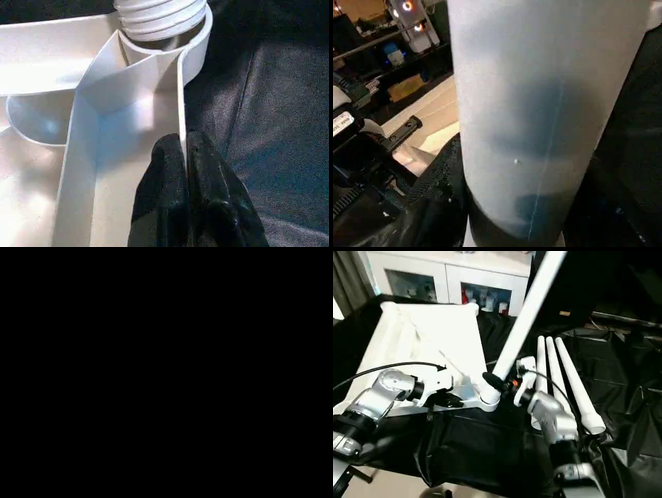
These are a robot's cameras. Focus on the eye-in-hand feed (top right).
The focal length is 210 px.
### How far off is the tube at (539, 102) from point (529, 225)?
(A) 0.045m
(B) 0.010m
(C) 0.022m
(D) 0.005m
A

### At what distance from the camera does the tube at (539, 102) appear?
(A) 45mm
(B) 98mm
A

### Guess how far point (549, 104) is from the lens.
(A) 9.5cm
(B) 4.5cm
B

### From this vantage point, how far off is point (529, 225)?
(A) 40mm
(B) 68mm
B

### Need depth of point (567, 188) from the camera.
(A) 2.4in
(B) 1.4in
A

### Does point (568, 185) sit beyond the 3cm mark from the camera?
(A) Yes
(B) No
A

